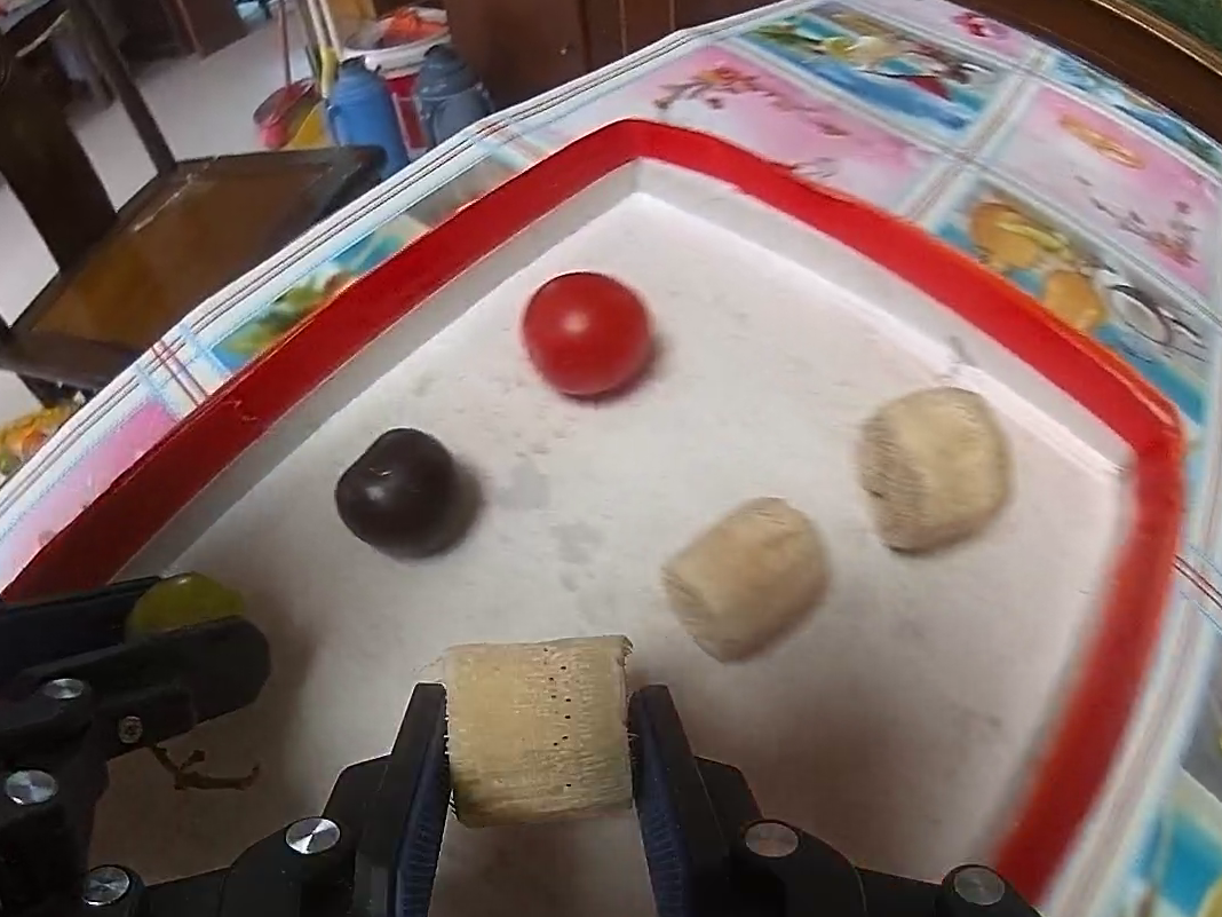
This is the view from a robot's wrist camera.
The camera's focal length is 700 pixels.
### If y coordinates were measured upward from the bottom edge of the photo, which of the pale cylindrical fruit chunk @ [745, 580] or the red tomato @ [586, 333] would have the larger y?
the red tomato

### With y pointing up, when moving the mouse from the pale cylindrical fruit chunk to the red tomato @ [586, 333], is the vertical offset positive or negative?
positive

